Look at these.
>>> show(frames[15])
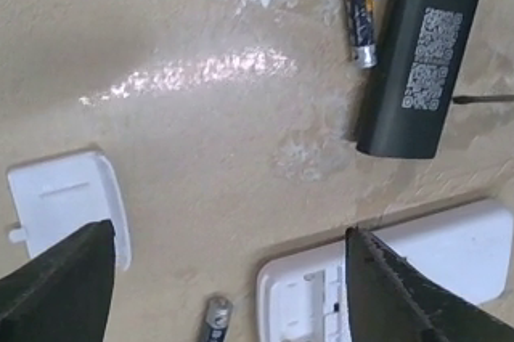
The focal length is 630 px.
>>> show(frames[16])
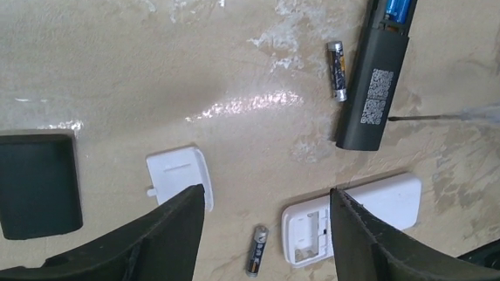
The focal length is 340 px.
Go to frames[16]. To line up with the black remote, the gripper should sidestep right.
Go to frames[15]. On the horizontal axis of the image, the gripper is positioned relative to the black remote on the left.
